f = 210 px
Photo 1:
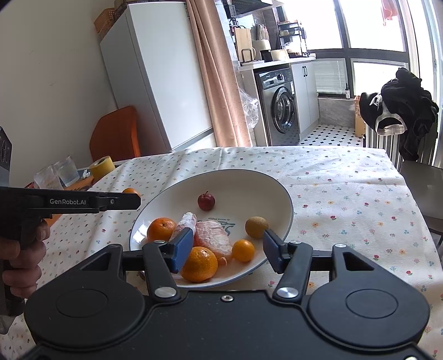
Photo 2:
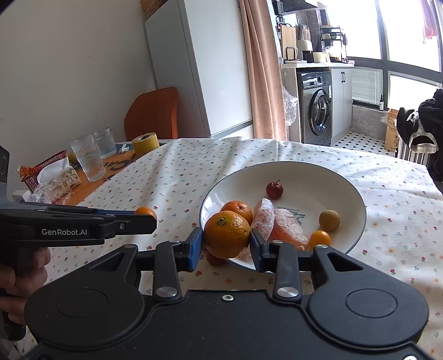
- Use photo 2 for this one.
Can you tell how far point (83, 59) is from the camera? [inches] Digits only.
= 36
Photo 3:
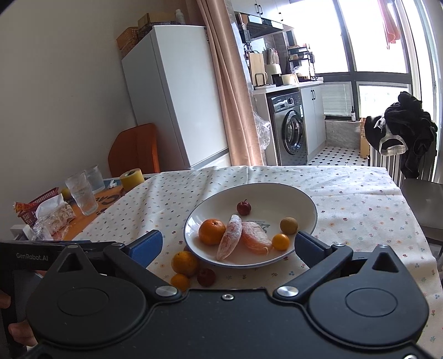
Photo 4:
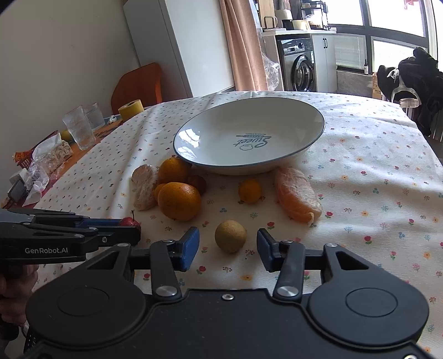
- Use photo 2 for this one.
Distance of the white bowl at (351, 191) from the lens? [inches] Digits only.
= 10
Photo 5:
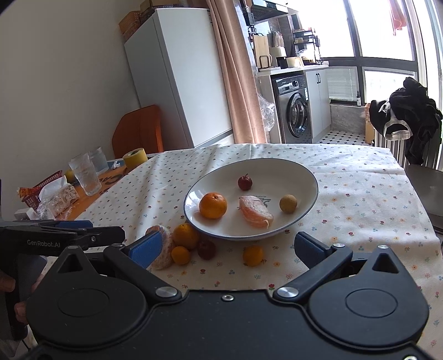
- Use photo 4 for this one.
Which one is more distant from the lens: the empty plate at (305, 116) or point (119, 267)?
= empty plate at (305, 116)
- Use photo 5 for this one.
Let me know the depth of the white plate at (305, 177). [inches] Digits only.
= 13
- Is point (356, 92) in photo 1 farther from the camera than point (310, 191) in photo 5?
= yes
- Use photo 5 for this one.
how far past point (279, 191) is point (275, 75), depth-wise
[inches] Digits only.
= 47
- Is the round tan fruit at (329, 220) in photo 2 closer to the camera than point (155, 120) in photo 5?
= yes
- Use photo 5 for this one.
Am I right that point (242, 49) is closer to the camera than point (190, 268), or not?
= no
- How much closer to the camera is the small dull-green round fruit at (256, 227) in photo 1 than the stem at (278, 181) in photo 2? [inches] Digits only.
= 3
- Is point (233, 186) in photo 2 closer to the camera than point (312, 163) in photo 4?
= no
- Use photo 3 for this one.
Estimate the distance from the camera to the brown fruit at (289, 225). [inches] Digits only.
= 12
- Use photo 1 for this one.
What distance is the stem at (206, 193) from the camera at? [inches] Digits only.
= 12
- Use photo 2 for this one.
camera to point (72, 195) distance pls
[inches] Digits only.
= 18
